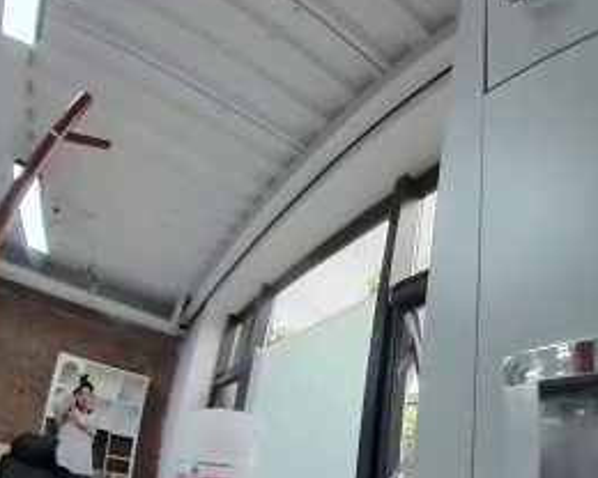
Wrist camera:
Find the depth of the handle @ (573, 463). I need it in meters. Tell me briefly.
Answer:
About 0.06 m.
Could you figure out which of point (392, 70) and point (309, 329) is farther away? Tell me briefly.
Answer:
Point (309, 329), I'd say.
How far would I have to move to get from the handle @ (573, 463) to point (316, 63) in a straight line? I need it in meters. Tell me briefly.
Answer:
Approximately 2.00 m.
